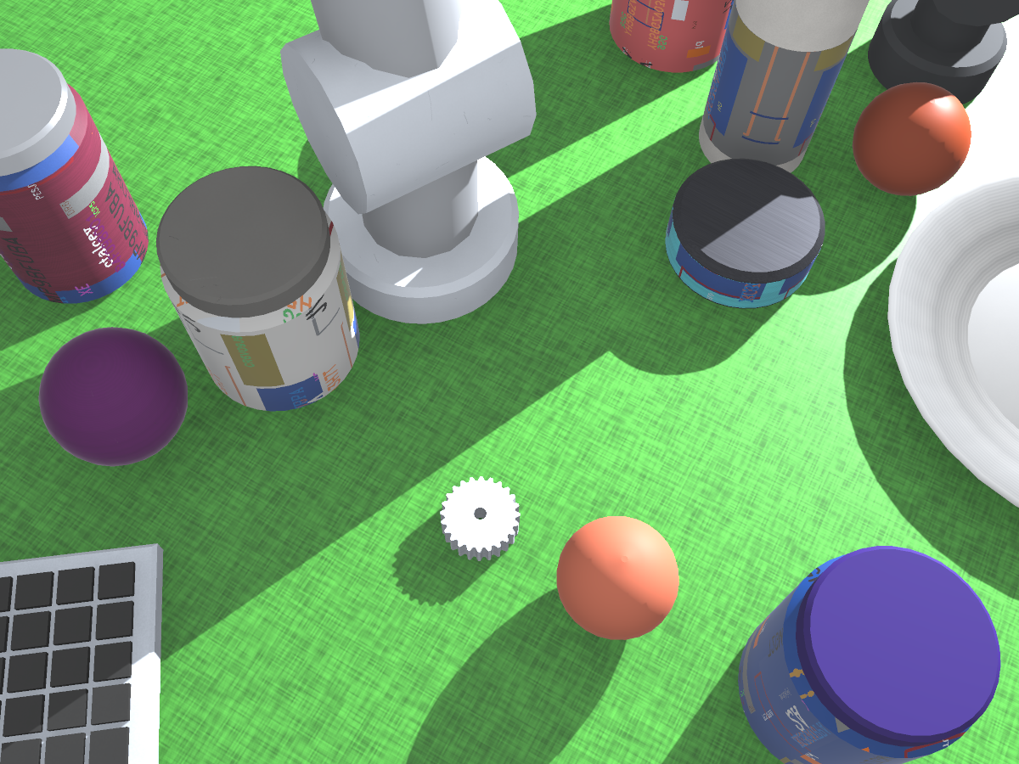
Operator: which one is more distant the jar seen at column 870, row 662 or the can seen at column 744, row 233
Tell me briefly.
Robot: Looks like the can.
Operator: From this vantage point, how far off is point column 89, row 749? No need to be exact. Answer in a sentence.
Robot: The depth is 443 mm.
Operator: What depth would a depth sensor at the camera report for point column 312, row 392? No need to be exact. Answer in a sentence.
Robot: I'd estimate 526 mm.
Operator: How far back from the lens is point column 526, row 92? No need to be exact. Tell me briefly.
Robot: Somewhere near 461 mm.
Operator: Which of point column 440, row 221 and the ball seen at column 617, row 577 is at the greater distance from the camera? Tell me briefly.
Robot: Looks like point column 440, row 221.
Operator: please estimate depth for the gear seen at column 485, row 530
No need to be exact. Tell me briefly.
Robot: 494 mm or so.
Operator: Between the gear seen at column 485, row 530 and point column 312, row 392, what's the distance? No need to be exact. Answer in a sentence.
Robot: I get 117 mm.
